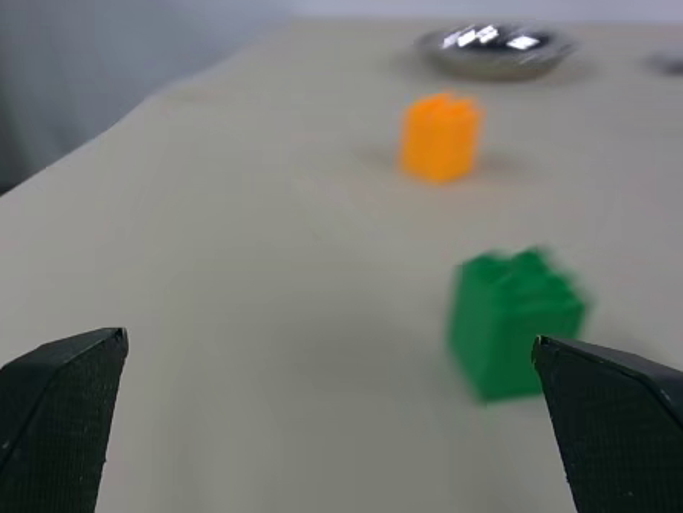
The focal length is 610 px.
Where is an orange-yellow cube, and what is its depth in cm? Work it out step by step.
Position in the image: (441, 126)
Edge pixels: (432, 181), (448, 94)
Size in the image = √((448 − 432)² + (181 − 94)²) = 88 px
Physical size ≈ 5.4 cm
Depth = focal length × physical size ÷ size in the image = 610 × 5.4 ÷ 88 = 37.4 cm
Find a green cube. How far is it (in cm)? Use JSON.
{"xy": [513, 299], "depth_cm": 20.9}
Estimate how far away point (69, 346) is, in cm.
8.7
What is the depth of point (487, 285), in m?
0.22
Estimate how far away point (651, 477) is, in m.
0.07
